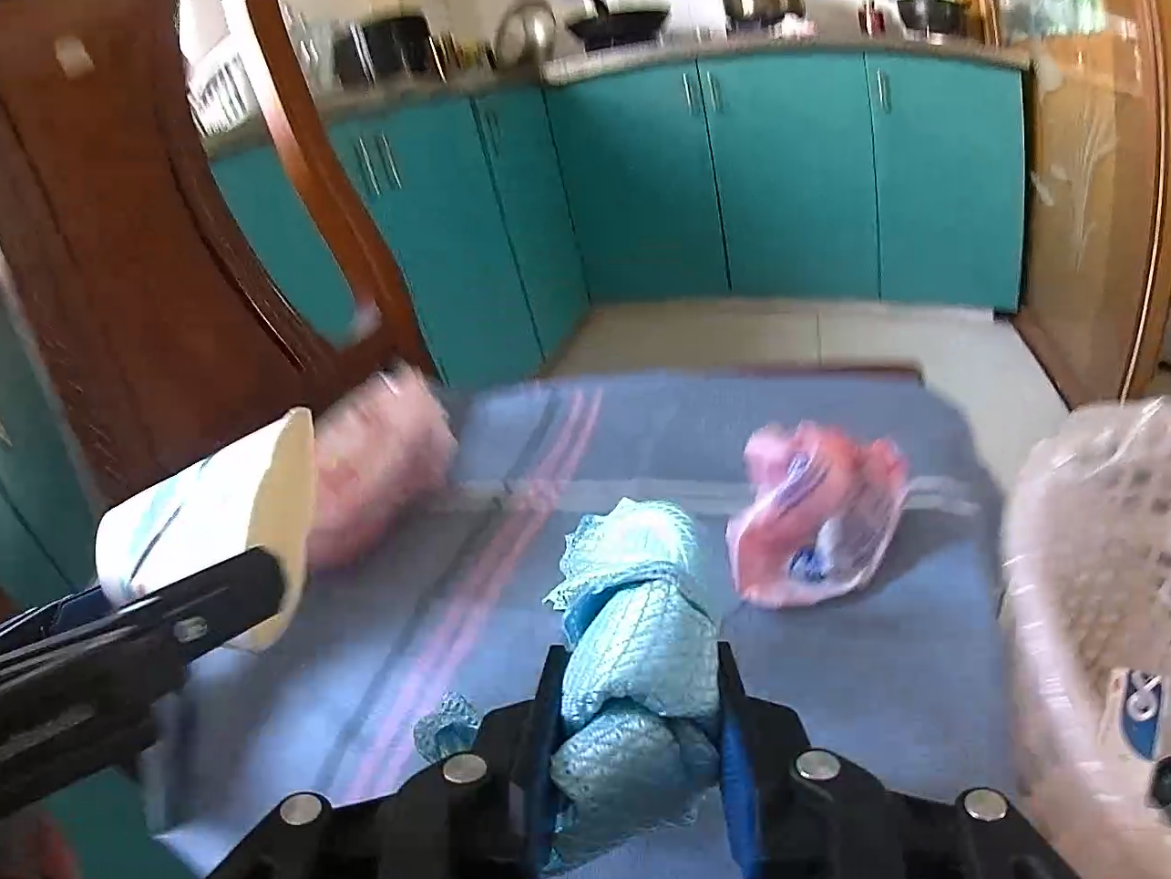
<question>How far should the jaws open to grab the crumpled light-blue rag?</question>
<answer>29 millimetres</answer>
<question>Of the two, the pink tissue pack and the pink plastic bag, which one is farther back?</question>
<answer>the pink tissue pack</answer>
